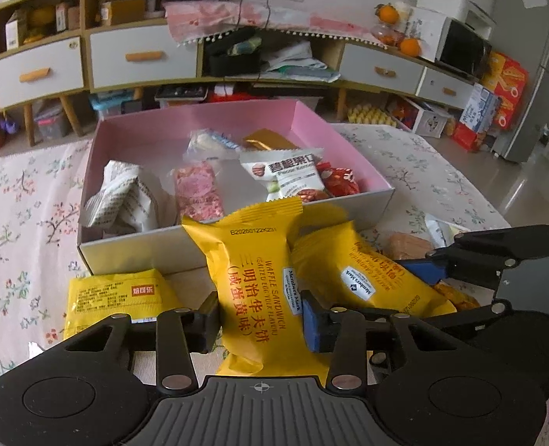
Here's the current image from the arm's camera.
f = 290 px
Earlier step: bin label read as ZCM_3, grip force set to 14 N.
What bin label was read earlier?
ZCM_3
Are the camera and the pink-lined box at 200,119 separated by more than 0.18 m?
yes
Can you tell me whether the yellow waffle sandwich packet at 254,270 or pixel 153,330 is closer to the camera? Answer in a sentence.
The nearer one is pixel 153,330.
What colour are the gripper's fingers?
The gripper's fingers are black.
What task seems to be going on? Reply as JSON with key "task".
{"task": "picking up a packet, perhaps to put it in the box"}
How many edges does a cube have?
Twelve edges
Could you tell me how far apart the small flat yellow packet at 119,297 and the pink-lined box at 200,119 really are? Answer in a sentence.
They're about 0.236 m apart.
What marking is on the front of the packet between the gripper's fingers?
It has a large orange patch on its front.
